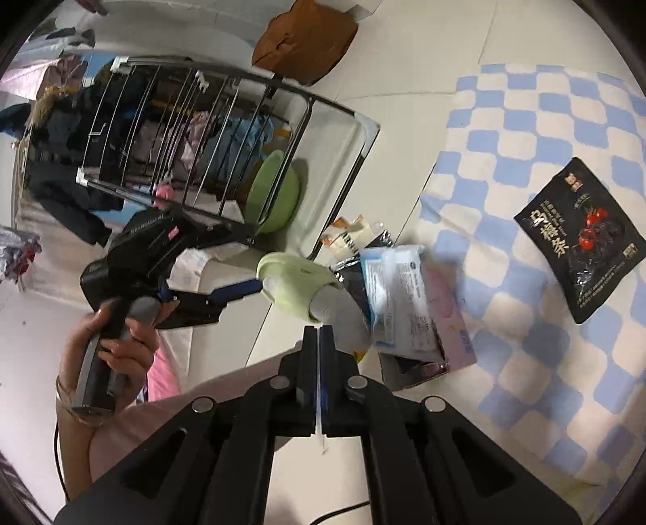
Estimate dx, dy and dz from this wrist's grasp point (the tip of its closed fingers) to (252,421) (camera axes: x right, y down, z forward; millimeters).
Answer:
(-20, 6, -71)

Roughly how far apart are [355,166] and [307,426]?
569 millimetres

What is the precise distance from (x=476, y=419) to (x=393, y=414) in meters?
0.27

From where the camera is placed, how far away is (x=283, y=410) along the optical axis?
0.07m

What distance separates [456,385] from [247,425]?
0.30 metres

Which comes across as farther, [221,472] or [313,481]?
[313,481]

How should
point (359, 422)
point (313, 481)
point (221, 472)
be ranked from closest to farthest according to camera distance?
point (221, 472), point (359, 422), point (313, 481)

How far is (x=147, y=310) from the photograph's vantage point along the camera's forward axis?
0.21 m

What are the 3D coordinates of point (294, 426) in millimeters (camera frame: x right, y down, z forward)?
(-8, 48, 65)

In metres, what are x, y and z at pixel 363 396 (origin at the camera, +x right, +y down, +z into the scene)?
(0.013, 0.040, 0.071)

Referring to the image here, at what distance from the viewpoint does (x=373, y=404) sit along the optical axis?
0.07 metres

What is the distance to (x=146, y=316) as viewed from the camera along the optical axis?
8.34 inches

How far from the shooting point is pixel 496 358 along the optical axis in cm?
22.5

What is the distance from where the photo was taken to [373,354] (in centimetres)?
37.6

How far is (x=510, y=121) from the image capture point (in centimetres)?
23.0

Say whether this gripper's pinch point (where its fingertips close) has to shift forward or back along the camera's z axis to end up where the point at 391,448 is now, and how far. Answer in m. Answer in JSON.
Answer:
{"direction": "back", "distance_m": 0.081}

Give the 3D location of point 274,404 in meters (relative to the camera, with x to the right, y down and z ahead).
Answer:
(-0.015, 0.043, 0.070)

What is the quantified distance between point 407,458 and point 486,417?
0.898ft

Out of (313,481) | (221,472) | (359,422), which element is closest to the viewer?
(221,472)

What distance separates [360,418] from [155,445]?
0.06 meters

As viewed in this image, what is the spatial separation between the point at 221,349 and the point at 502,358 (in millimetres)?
740

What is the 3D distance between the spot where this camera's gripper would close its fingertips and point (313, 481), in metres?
0.51

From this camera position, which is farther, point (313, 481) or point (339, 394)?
point (313, 481)

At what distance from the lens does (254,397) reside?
6.8 cm

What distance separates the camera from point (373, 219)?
47.8 centimetres

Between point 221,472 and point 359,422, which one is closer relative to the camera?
point 221,472
